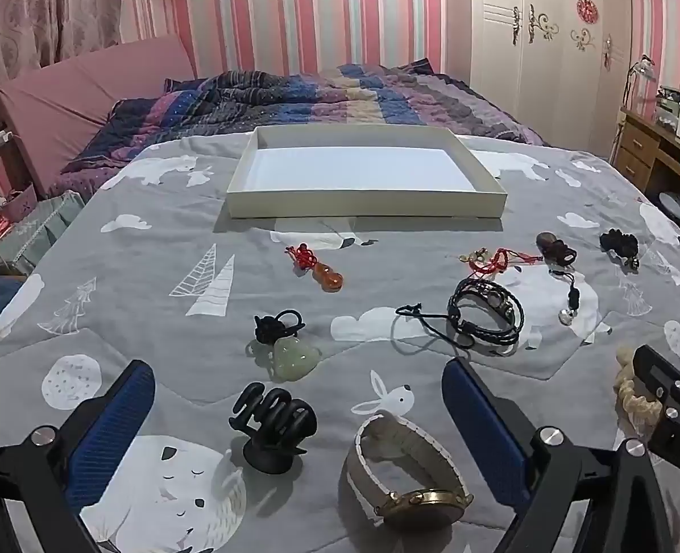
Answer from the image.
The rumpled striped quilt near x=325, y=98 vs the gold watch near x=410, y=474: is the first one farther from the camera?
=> Yes.
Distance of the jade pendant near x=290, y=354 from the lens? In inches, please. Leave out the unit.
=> 9.7
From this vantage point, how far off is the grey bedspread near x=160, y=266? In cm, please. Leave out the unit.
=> 32.0
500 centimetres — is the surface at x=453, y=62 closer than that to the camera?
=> Yes.
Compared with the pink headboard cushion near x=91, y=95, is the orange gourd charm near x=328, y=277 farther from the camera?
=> No.
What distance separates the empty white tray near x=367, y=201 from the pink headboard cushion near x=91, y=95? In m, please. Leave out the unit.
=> 1.829
